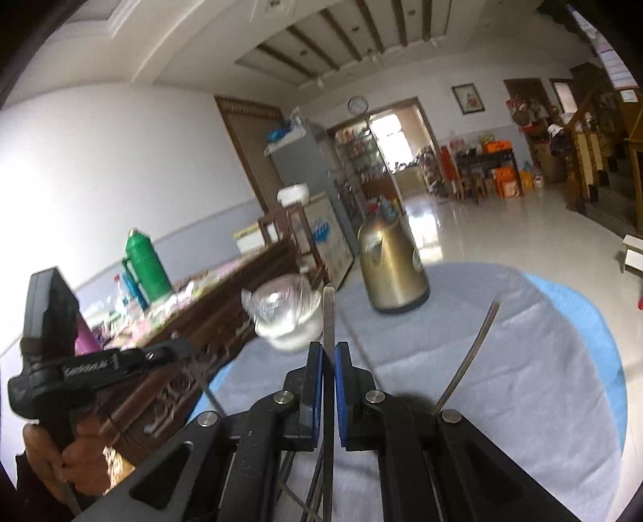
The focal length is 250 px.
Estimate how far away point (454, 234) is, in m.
2.457
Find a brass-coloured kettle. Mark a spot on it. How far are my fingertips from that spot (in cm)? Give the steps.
Where the fingertips would meet: pixel (327, 351), depth ≈ 12.9 cm
Brass-coloured kettle: pixel (396, 281), depth ≈ 52.4 cm
Ahead = object depth - fingertip depth = 52.4 - 12.9 = 39.5 cm
Right of the fingertips ≈ 15.4 cm
Down from the fingertips ≈ -4.1 cm
Total distance = √(ahead² + right² + down²) = √(39.5² + 15.4² + (-4.1)²) = 42.6 cm
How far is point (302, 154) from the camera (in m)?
2.662
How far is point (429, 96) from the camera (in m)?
3.086
